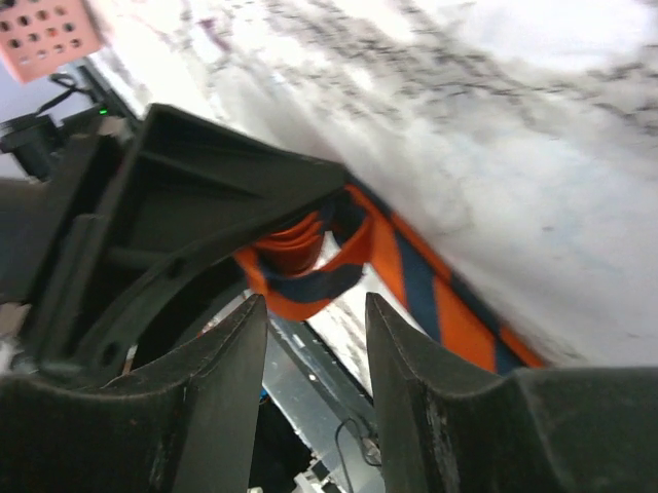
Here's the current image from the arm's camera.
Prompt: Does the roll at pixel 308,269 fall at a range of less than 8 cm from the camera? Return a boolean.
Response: false

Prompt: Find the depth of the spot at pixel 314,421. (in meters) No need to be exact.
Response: About 0.59 m.

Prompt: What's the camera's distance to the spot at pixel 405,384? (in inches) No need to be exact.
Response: Estimated at 3 in.

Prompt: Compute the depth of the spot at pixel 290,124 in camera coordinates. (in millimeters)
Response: I'd say 195 mm.

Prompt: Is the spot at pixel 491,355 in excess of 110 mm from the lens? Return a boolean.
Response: true

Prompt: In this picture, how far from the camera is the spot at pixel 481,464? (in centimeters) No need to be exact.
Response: The depth is 4 cm.

